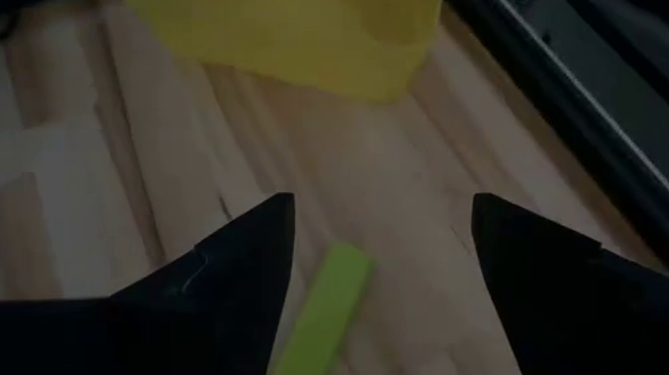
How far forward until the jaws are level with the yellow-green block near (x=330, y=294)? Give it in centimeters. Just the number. 7.9
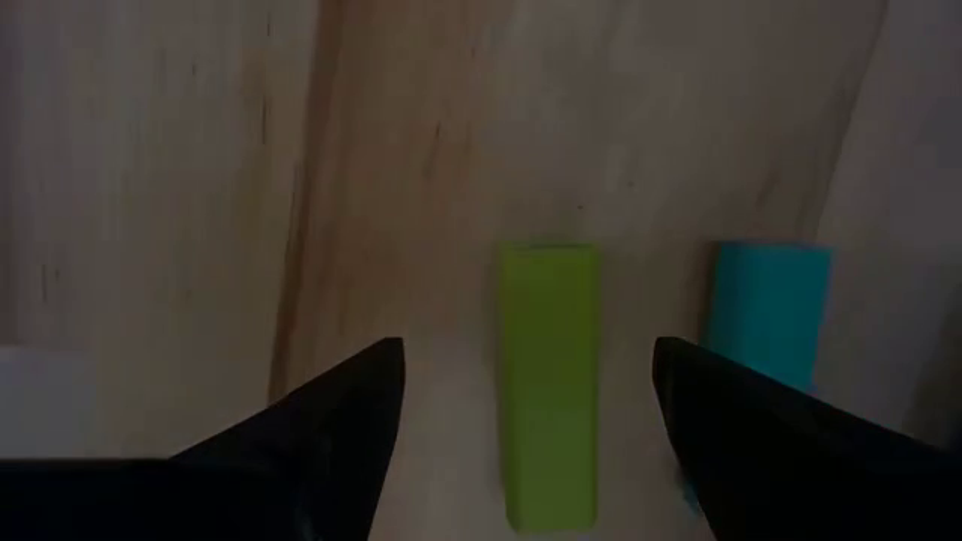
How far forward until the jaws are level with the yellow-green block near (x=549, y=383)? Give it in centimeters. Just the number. 0.9
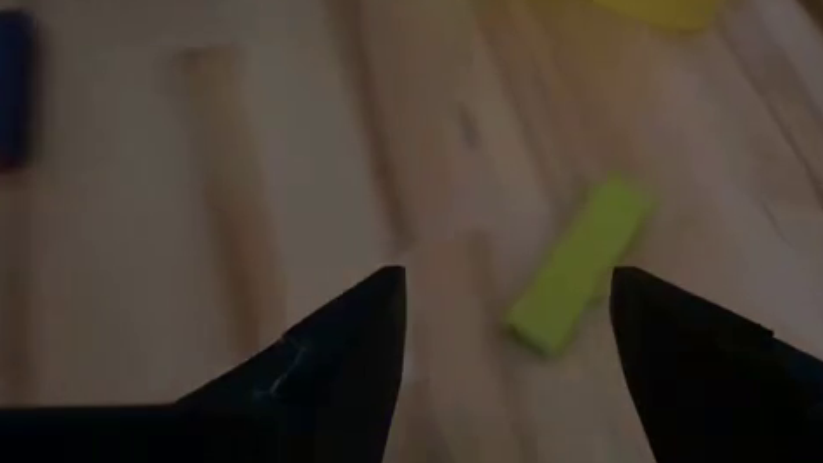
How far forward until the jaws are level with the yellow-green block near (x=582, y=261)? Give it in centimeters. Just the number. 9.5
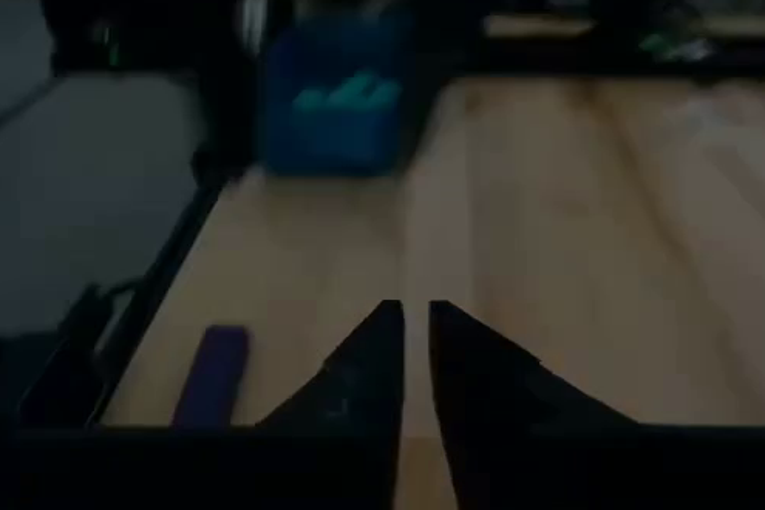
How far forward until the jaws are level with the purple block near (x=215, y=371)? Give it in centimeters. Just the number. 12.4
